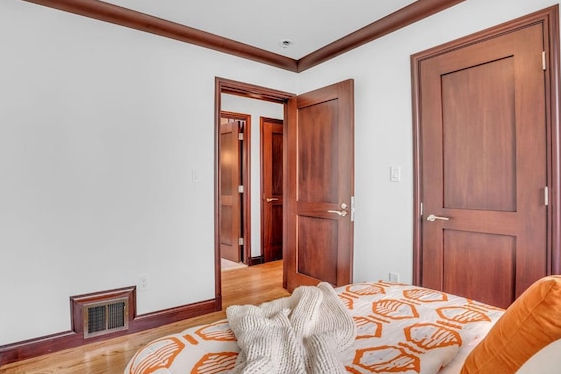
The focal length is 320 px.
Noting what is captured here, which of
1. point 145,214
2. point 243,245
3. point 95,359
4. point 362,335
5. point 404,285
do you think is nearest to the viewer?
point 362,335

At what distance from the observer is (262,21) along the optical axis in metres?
2.57

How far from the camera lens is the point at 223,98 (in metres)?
4.48

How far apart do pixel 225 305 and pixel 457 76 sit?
269 cm

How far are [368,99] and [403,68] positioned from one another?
1.21 feet

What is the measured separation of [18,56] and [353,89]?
245 cm

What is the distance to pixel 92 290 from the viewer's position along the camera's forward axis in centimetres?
234

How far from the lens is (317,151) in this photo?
124 inches

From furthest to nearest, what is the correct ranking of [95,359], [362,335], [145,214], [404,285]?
[145,214], [95,359], [404,285], [362,335]

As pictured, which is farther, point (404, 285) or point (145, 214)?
point (145, 214)

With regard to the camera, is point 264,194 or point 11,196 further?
point 264,194

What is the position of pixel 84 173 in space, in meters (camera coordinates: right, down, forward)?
(-1.40, -0.10, 2.29)

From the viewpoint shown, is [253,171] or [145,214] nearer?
[145,214]

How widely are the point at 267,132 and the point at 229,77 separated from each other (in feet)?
6.05

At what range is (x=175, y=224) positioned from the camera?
271cm

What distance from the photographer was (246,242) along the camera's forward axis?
4674 mm

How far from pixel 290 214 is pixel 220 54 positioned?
172 cm

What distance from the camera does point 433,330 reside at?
3.88 ft

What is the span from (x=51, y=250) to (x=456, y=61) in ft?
9.94

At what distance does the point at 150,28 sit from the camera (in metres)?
2.54

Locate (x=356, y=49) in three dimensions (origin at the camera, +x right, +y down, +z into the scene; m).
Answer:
(0.67, -1.22, 2.88)

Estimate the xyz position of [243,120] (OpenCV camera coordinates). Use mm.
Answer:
(-537, -963, 4676)

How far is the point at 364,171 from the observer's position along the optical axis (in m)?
2.82
